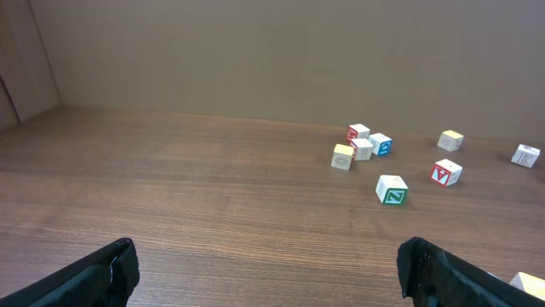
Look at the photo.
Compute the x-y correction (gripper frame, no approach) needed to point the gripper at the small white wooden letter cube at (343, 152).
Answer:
11.6 centimetres right, 12.6 centimetres down
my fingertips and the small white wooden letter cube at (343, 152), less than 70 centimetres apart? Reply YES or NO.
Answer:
YES
